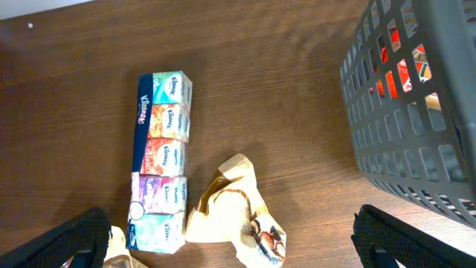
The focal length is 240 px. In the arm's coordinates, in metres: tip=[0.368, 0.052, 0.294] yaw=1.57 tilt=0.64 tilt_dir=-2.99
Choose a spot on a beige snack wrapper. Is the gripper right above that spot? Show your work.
Beige snack wrapper: pixel (230, 218)
Where the gripper would land: (257, 189)
Error right in the picture ≈ -0.040 m
Error up in the picture ≈ -0.041 m
Picture right, in the arm's axes = (cos(yaw), sin(yaw)) = (cos(1.57), sin(1.57)) = (0.001, 1.000)
Picture up, in the arm's axes = (-sin(yaw), cos(yaw)) = (-1.000, 0.001)
Move = error right * picture right + error up * picture up = -0.040 * (0.001, 1.000) + (-0.041) * (-1.000, 0.001) = (0.041, -0.040) m
Goal = tip + move = (0.368, 0.052) + (0.041, -0.040) = (0.409, 0.012) m
Distance to move = sqrt(0.041^2 + (-0.040)^2) = 0.057 m
Lined up (within 0.02 m)? 0.057 >= 0.02, so no
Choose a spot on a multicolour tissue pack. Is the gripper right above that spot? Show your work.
Multicolour tissue pack: pixel (156, 222)
Where the gripper would land: (257, 189)
Error right in the picture ≈ -0.142 m
Error up in the picture ≈ -0.045 m
Picture right, in the arm's axes = (cos(yaw), sin(yaw)) = (cos(1.57), sin(1.57)) = (0.001, 1.000)
Picture up, in the arm's axes = (-sin(yaw), cos(yaw)) = (-1.000, 0.001)
Move = error right * picture right + error up * picture up = -0.142 * (0.001, 1.000) + (-0.045) * (-1.000, 0.001) = (0.045, -0.142) m
Goal = tip + move = (0.368, 0.052) + (0.045, -0.142) = (0.413, -0.090) m
Distance to move = sqrt(0.045^2 + (-0.142)^2) = 0.149 m
Lined up (within 0.02 m)? 0.149 >= 0.02, so no
